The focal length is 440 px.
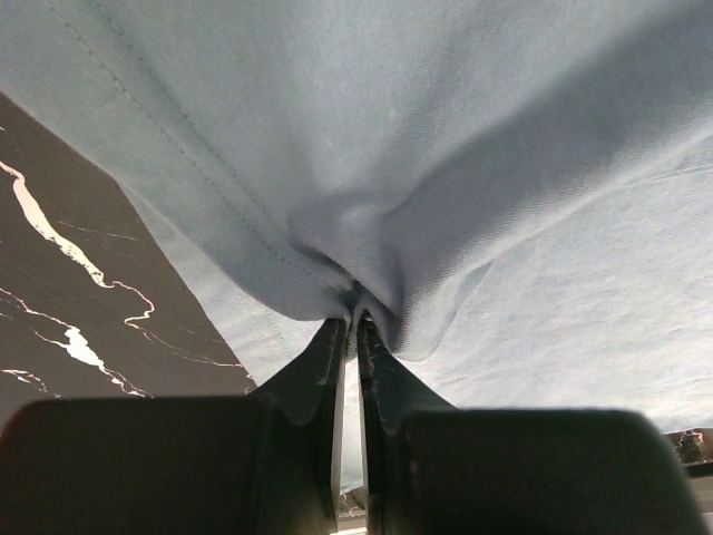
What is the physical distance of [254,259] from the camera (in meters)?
0.142

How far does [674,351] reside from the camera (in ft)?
0.735

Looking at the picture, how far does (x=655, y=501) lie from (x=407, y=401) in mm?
51

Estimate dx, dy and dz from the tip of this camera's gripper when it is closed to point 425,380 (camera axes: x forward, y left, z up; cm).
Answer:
(7.3, -3.6, -3.7)

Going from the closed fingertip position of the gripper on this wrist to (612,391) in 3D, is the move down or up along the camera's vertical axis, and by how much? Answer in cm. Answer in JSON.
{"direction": "down", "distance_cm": 5.0}

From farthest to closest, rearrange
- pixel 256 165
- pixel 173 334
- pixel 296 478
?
pixel 173 334 > pixel 256 165 > pixel 296 478

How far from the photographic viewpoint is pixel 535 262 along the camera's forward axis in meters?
0.166

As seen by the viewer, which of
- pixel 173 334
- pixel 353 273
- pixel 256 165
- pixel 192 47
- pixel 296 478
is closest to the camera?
pixel 296 478

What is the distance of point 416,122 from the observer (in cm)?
12.1

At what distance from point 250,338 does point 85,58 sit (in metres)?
0.119

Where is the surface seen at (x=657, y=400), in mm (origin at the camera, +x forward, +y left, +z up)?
(265, -185, -80)

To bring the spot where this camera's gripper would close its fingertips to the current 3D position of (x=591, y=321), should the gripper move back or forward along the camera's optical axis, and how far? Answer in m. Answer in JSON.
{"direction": "forward", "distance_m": 0.047}

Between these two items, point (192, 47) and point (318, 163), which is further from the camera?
point (318, 163)

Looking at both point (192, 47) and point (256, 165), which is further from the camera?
point (256, 165)

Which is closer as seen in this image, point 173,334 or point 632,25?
point 632,25

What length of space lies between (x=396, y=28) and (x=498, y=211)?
0.195ft

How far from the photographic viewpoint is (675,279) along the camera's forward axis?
0.179 meters

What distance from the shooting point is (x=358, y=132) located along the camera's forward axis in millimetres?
122

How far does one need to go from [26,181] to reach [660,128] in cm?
18.4

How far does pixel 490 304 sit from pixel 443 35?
0.365ft

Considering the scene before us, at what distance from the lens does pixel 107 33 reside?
95 mm

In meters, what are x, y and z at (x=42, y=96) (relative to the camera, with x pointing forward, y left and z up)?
(0.101, 0.075, 0.041)

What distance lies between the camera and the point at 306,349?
0.358 ft

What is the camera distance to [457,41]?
10.7cm

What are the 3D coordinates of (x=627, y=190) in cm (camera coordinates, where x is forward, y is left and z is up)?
(14.4, -9.0, 2.7)

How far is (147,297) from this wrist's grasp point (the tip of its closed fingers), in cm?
8.3

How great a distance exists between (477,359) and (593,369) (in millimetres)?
69
